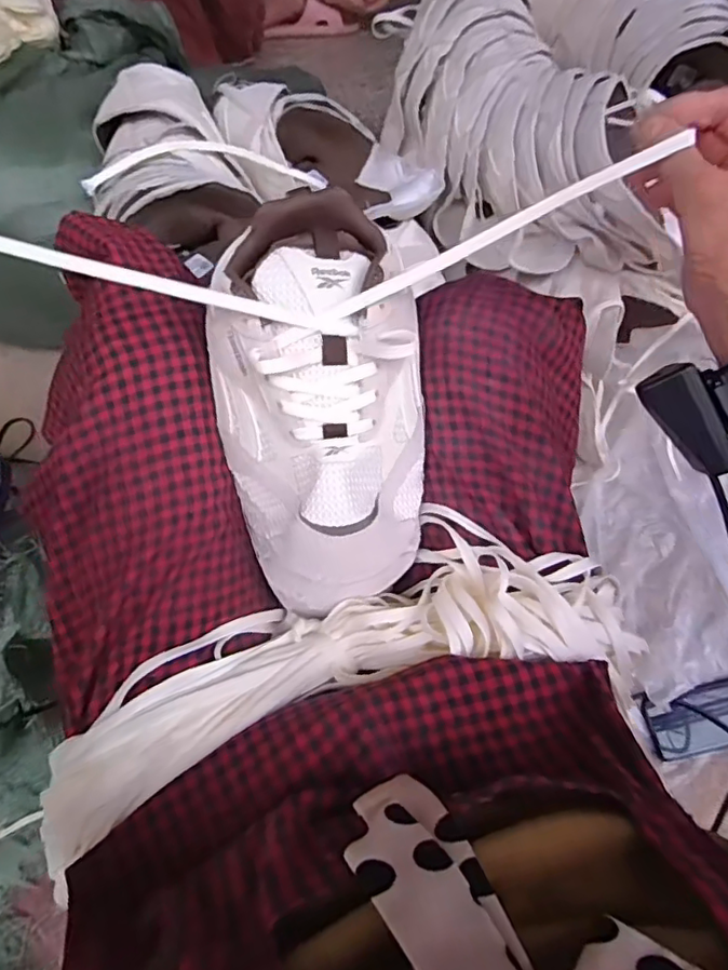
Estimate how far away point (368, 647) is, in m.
0.356
